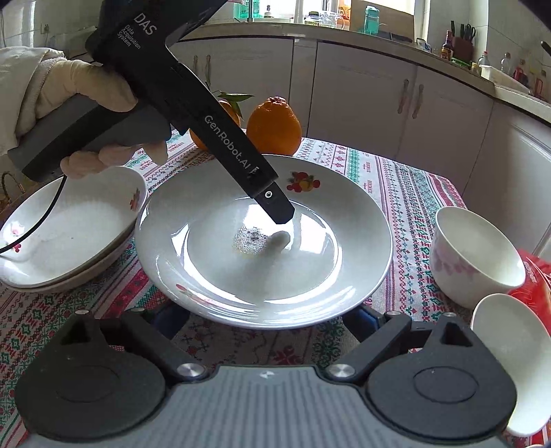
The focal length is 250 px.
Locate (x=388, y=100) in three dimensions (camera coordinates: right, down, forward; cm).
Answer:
(46.1, -51.6, 79.2)

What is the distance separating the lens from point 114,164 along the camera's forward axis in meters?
0.155

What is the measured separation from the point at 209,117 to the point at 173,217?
0.263 ft

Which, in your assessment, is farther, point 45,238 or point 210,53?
point 210,53

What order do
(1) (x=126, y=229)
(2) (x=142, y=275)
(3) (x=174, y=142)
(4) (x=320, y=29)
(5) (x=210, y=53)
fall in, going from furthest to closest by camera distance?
(5) (x=210, y=53)
(4) (x=320, y=29)
(3) (x=174, y=142)
(2) (x=142, y=275)
(1) (x=126, y=229)

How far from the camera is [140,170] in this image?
0.329 m

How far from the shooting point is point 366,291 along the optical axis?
0.119m

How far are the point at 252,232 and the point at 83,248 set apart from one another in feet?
0.554

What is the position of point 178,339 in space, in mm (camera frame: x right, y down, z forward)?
(-58, 68, 153)

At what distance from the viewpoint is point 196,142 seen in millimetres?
372

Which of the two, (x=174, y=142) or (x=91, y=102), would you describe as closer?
(x=91, y=102)

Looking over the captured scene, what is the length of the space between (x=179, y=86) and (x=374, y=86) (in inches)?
36.81

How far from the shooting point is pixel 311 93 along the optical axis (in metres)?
0.865

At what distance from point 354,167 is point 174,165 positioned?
10.81 inches

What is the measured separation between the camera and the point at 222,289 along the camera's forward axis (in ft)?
0.479

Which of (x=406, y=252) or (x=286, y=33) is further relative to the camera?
(x=286, y=33)

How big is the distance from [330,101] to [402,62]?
13.25 inches

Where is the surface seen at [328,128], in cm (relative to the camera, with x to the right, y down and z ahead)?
(24.5, -42.9, 93.8)

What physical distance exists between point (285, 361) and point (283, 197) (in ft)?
0.347

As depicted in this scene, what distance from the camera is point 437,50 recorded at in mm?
852

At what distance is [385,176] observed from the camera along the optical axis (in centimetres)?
36.8

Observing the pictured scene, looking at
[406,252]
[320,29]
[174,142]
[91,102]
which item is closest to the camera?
[91,102]

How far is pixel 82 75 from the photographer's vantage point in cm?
10.2
